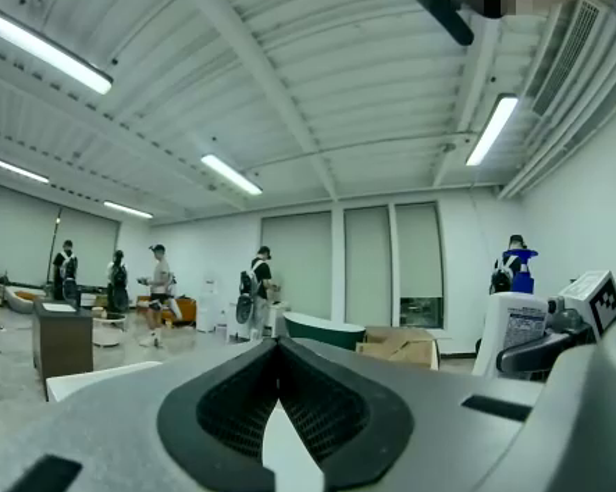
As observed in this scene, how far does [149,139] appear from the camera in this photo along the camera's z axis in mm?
2007

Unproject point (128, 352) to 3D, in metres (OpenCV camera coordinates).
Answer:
(-2.380, 1.532, 2.081)

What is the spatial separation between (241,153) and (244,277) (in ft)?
5.935

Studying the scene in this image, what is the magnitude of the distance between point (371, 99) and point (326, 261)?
264.5 cm

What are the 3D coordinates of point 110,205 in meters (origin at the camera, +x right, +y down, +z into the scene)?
(-4.036, -0.828, 3.133)

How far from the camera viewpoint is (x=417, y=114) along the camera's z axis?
6.397 feet

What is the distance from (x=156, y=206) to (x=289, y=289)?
352.8 centimetres

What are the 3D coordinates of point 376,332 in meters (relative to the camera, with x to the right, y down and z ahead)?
(0.930, 1.157, 2.734)

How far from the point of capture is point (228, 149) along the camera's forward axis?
2456mm

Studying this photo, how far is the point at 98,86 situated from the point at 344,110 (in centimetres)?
224.8

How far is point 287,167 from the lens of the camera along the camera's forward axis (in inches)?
116.59

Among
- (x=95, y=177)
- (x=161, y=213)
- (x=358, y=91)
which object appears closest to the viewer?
(x=358, y=91)

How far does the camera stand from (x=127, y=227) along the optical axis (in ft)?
14.884

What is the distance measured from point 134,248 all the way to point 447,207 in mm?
7369

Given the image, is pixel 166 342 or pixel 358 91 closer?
pixel 358 91

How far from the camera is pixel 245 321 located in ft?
9.705

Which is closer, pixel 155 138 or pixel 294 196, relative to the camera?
pixel 155 138

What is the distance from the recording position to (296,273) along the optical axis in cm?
389.5

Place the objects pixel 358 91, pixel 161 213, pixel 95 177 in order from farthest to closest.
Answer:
pixel 161 213 > pixel 95 177 > pixel 358 91

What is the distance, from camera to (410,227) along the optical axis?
3520mm

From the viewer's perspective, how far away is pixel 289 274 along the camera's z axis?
3.926m

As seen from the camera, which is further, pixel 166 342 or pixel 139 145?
pixel 166 342

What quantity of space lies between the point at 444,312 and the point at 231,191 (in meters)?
4.231
